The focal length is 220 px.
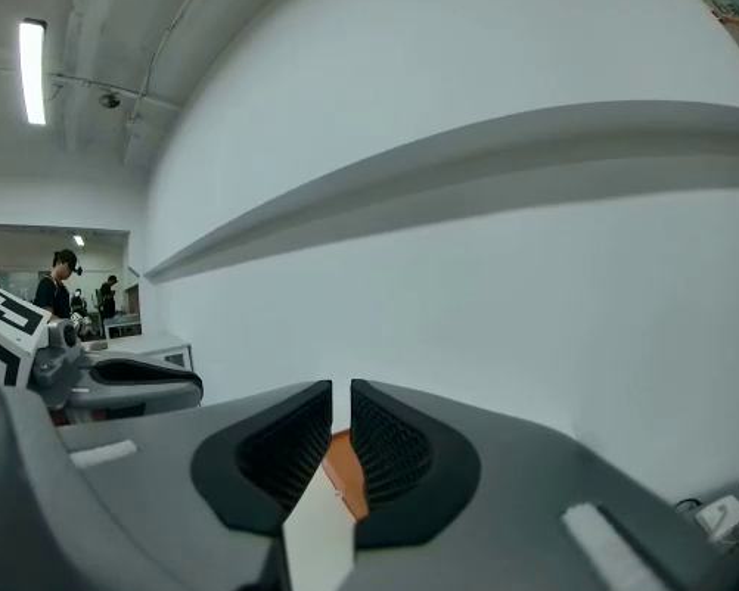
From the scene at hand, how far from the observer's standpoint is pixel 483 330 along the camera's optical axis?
520 millimetres

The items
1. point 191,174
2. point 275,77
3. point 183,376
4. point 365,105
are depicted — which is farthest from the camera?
point 191,174

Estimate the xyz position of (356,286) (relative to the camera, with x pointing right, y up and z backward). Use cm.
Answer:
(-4.0, 2.7, -67.8)

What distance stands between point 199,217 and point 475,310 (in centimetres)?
125.4

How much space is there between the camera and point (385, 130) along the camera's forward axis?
16.08 inches

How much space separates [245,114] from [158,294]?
2554 millimetres

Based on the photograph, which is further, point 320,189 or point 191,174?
point 191,174

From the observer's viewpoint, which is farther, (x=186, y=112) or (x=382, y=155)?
(x=186, y=112)

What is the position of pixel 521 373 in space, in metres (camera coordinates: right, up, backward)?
(0.370, -0.194, -0.486)

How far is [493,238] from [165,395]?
60.6 centimetres

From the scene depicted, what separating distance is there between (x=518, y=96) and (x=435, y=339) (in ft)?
1.867

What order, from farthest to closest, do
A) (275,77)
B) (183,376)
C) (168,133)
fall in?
(168,133)
(275,77)
(183,376)

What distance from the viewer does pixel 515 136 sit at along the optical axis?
366 millimetres

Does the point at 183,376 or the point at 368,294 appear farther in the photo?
the point at 368,294

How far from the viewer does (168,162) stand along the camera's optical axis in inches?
51.57

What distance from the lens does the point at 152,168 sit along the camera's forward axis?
5.754ft

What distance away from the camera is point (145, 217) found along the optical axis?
1.871m

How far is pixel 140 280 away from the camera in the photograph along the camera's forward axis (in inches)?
84.78

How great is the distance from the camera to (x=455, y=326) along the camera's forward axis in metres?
0.553

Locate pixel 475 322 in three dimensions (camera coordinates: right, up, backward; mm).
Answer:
(260, -67, -526)

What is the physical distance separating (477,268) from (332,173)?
421 millimetres

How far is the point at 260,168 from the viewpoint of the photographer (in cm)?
62.6

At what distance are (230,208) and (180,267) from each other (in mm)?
1306
